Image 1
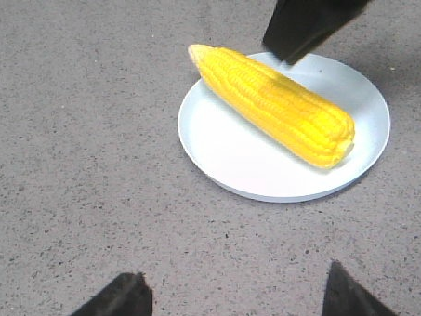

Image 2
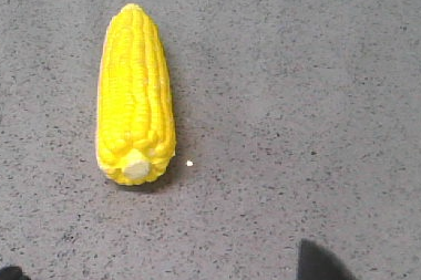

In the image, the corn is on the left.
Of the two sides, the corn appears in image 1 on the right.
